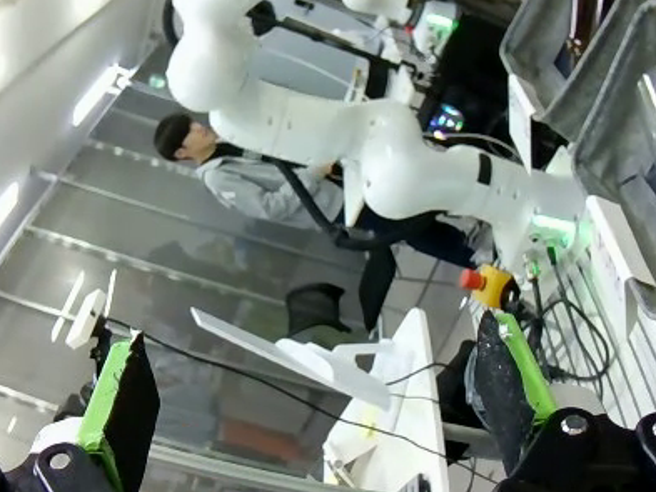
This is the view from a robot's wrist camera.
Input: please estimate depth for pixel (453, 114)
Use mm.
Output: 2058
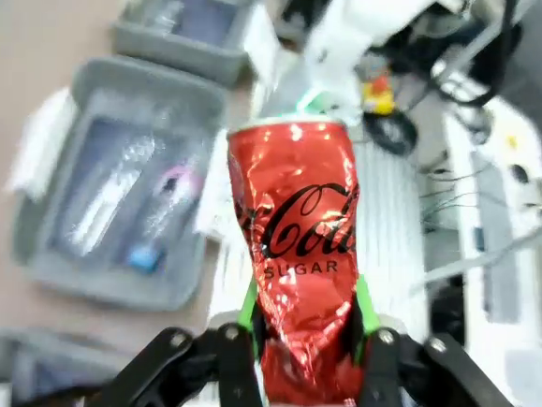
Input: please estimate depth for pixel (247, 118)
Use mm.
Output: 558
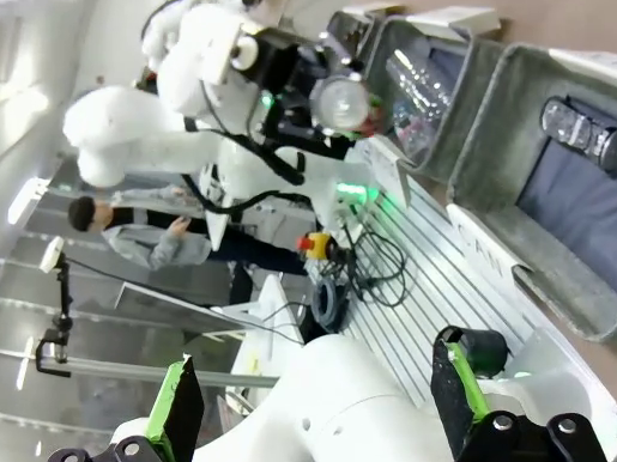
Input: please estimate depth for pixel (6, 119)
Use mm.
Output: 3105
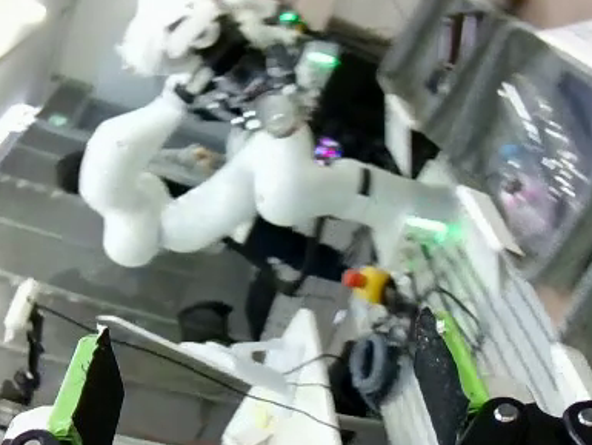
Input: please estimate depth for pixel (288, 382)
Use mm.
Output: 1234
